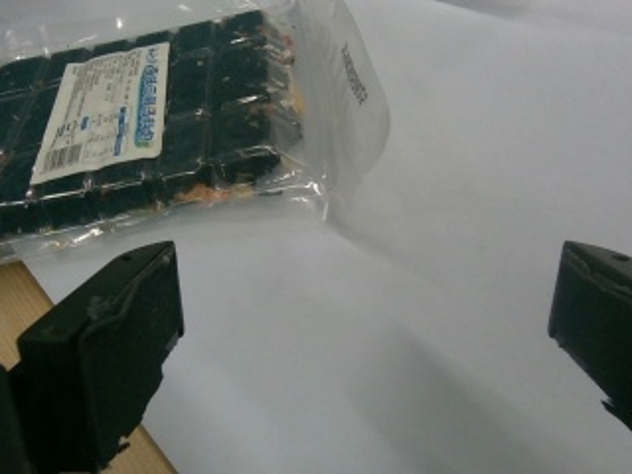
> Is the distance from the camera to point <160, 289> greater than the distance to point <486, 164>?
no
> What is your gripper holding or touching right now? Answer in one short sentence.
My gripper isn't holding anything; its jaws are open and empty.
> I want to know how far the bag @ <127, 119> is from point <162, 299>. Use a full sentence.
A string stretched from the bag @ <127, 119> to point <162, 299> would measure 6.0 inches.
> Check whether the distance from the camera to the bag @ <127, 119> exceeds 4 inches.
yes
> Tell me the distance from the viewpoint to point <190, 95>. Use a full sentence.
The distance from the camera to point <190, 95> is 8.4 inches.
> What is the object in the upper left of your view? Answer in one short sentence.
It is a clear plastic package of dark, block-shaped pieces with a printed label on it.
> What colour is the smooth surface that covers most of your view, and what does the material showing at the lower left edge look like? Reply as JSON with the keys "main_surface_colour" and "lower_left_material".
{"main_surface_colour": "white", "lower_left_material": "light brown wood"}
